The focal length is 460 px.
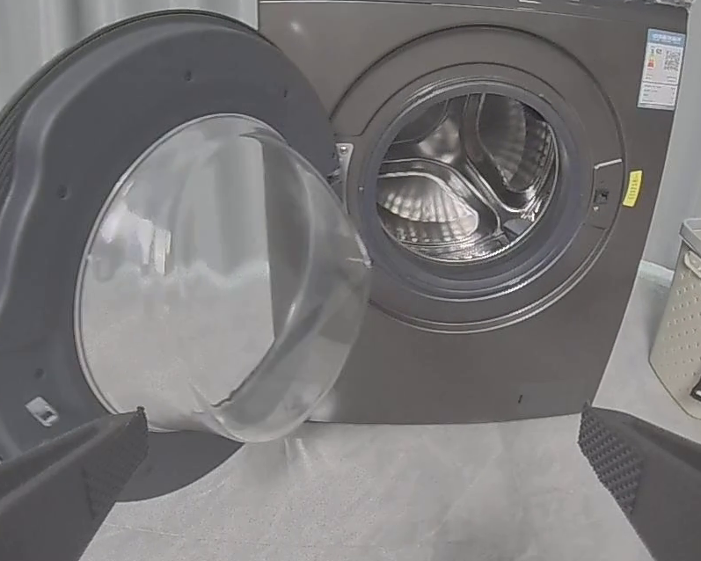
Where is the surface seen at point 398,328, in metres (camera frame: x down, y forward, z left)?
(0.076, 0.725, -0.075)

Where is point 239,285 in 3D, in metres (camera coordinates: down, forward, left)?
(0.007, 0.463, 0.112)

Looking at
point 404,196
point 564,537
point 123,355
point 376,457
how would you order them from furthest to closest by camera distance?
point 404,196, point 376,457, point 564,537, point 123,355

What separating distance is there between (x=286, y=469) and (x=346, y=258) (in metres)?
0.466

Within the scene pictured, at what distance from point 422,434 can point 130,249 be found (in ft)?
2.248

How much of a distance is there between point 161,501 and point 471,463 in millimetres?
516

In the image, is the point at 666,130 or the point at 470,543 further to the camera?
the point at 470,543

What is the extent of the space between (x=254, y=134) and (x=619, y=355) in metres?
1.001

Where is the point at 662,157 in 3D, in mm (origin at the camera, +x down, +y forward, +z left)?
(-162, 572, -459)

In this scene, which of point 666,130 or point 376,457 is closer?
point 666,130

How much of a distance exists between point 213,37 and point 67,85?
126mm

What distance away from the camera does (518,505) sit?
704 mm

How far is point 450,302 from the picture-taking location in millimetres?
700

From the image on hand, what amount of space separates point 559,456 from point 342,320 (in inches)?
21.83

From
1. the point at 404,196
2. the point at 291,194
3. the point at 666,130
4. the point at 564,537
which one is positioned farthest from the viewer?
the point at 404,196

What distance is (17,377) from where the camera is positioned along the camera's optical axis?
0.857 feet

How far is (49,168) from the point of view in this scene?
239 millimetres

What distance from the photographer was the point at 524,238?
71.3cm

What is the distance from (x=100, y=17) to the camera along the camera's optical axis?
91.4 cm

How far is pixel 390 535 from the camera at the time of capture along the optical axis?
672mm

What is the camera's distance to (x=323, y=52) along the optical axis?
513 mm

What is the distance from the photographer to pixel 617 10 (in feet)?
1.533

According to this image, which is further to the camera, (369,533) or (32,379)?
(369,533)
